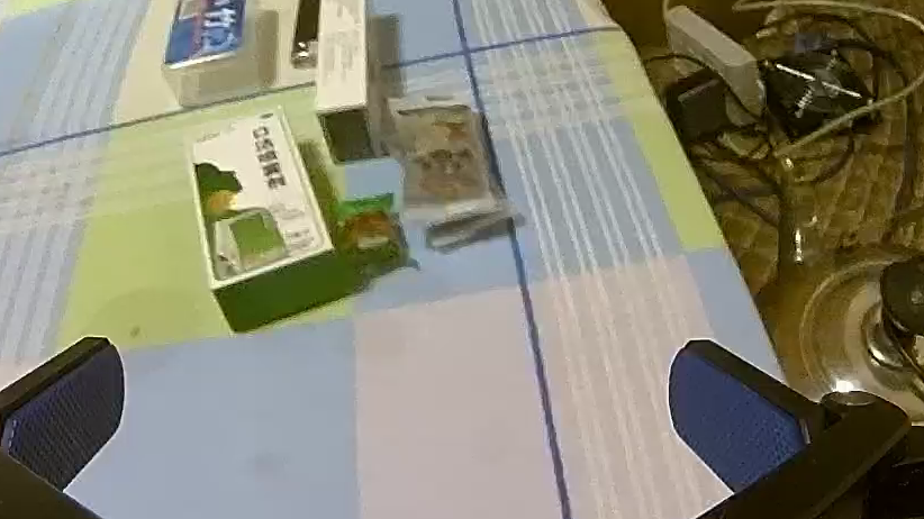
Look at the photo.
Q: Which half, bottom or top, does the green-white box located at (271, 257) occupy after the frame is given a three-quarter turn clockwise?
A: bottom
Q: To put the green-white box located at (271, 257) dead centre, is aiming the camera a bit more to the right the correct fix?
A: no
